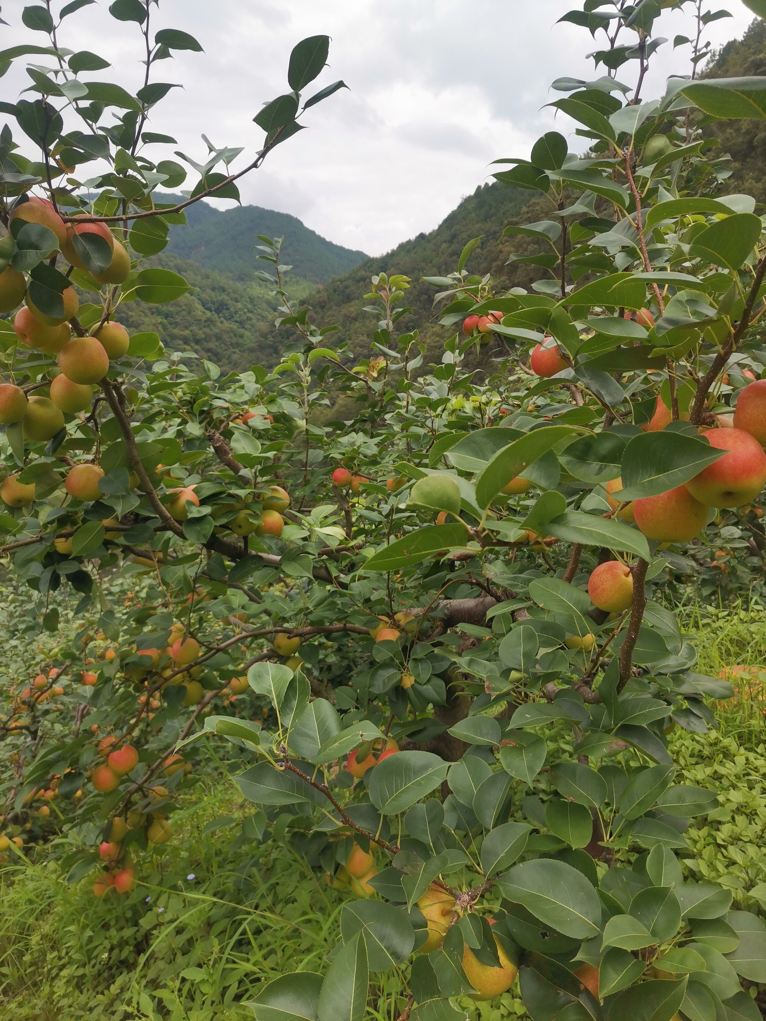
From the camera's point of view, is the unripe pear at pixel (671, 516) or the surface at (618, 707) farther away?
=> the surface at (618, 707)
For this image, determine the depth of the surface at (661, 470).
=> about 47.9 centimetres
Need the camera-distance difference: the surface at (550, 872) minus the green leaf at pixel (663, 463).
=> about 11.5 centimetres
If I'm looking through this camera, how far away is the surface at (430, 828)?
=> about 67.6 centimetres
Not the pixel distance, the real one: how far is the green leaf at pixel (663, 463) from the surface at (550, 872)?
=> about 40.2 centimetres
